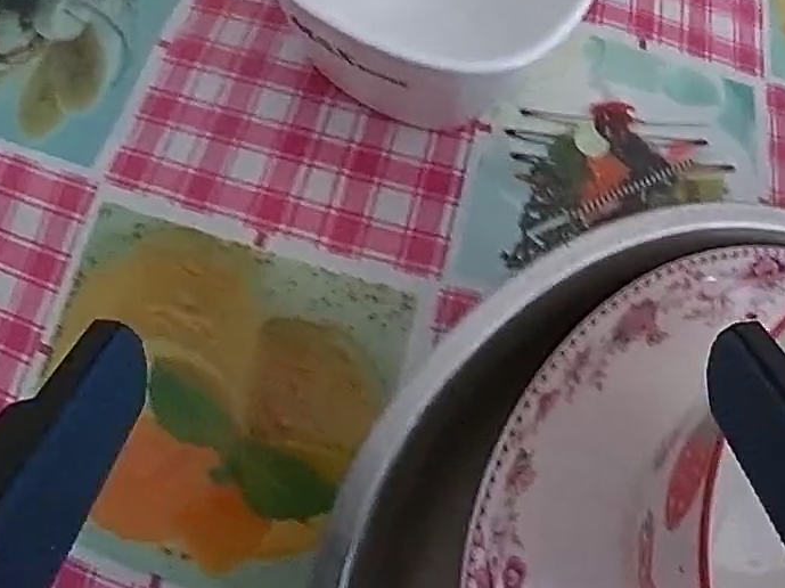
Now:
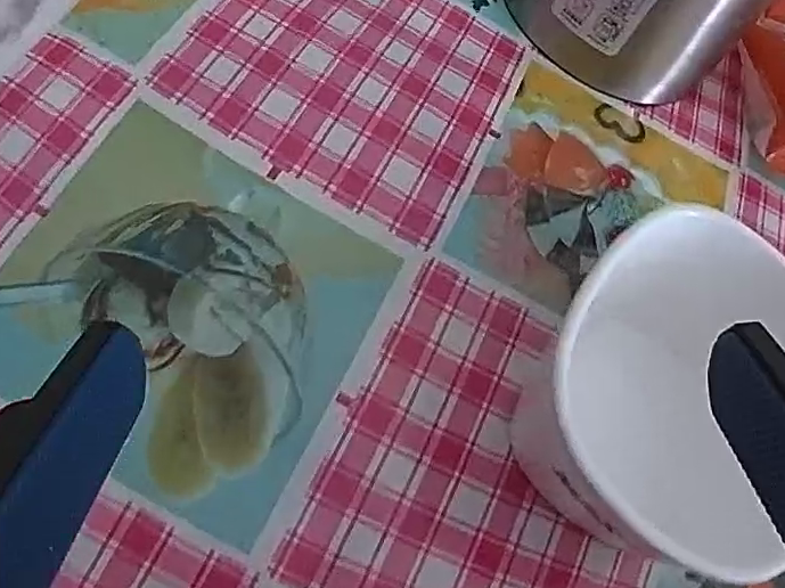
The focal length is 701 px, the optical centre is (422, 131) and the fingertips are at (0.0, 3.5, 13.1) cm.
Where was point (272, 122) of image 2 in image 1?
out of view
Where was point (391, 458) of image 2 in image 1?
[203, 78]
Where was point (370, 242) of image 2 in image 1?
out of view
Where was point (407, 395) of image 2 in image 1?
[215, 31]
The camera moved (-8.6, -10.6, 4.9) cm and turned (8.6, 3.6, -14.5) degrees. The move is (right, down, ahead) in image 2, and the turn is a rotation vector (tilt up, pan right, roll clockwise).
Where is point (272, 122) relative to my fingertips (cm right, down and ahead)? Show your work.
Same point in image 1: out of view, so can't triangulate
Depth by eye ≈ 25.6 cm
Right of the camera = (x - centre x) * depth / focal length = (272 - 422) * 25.6 / 701 = -5.5 cm
Down from the camera = (y - centre y) * depth / focal length = (122 - 131) * 25.6 / 701 = -0.3 cm
From the fingertips = (right, down, depth) - fingertips = (-5.5, -0.3, 25.6) - (0.0, 3.5, 13.1) = (-5.5, -3.8, 12.5) cm
If I closed now, would that point be between the fingertips? no
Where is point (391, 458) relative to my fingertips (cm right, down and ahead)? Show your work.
Same point in image 1: (203, 78)
Lens distortion: too large to triangulate
Depth by eye ≈ 20.1 cm
Right of the camera ≈ -1.0 cm
Down from the camera ≈ 10.1 cm
From the fingertips = (right, down, depth) - fingertips = (-1.0, 10.1, 20.1) - (0.0, 3.5, 13.1) = (-1.0, 6.6, 7.0) cm
If I closed now, would that point be between the fingertips? no
